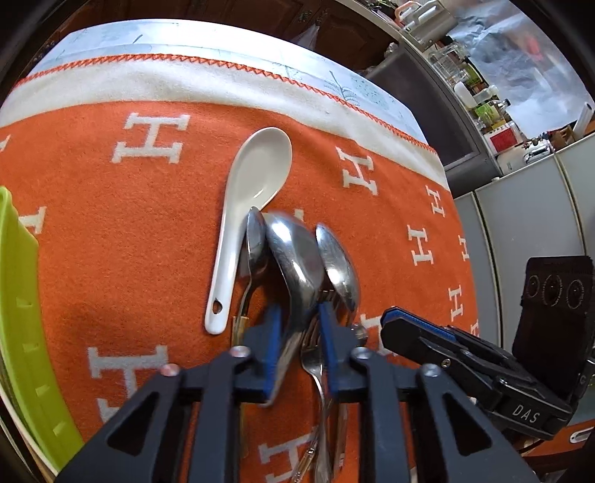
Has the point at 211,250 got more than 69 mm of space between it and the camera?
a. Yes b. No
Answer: a.
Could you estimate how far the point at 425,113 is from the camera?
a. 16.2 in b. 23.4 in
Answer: b.
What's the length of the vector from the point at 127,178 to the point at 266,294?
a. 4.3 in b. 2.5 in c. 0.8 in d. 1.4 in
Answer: a.
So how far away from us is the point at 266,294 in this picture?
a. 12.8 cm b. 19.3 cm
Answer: a.
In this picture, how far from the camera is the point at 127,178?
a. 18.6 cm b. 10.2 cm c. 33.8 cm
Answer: b.
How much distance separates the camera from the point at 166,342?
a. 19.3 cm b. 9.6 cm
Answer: b.
